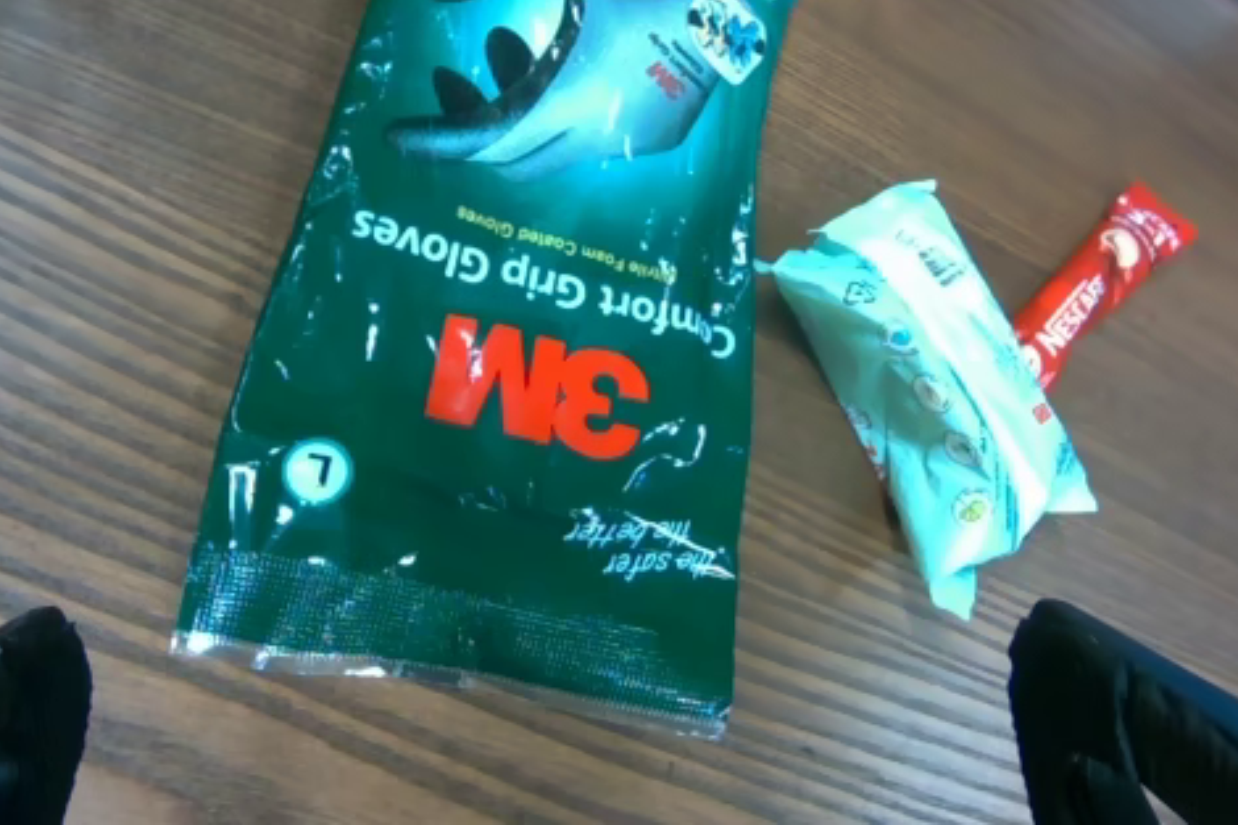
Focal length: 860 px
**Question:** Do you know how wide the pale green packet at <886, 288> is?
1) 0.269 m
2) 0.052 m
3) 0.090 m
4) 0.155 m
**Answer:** 2) 0.052 m

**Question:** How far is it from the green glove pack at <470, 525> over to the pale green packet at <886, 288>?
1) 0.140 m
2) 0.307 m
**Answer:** 1) 0.140 m

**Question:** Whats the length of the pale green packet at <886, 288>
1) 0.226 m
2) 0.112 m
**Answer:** 2) 0.112 m

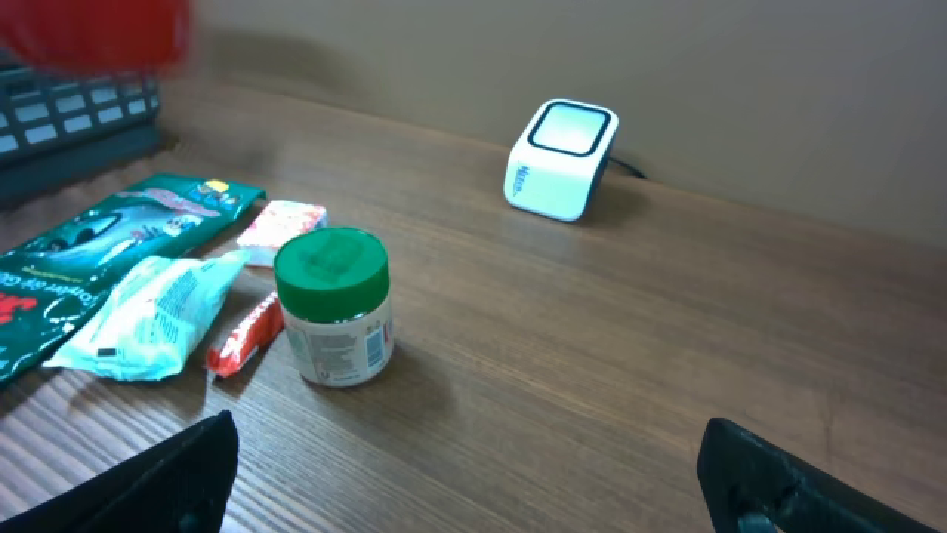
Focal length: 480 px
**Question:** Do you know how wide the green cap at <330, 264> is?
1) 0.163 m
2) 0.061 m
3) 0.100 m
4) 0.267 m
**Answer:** 2) 0.061 m

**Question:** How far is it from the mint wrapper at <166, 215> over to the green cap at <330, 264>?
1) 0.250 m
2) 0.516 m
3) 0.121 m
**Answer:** 1) 0.250 m

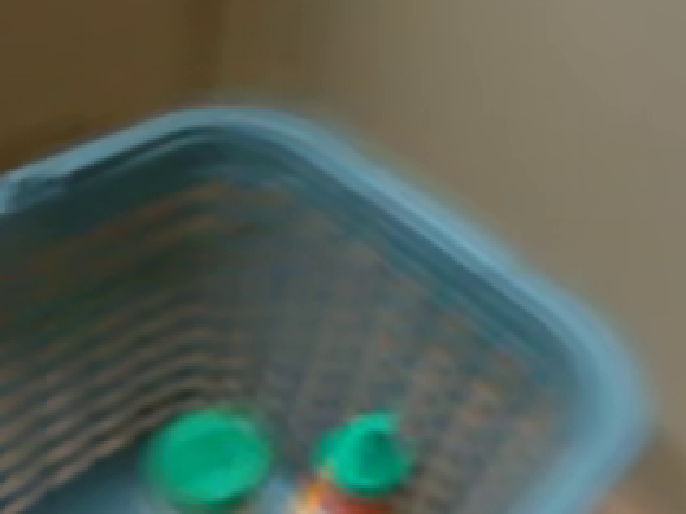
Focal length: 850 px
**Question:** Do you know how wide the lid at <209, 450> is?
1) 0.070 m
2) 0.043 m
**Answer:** 1) 0.070 m

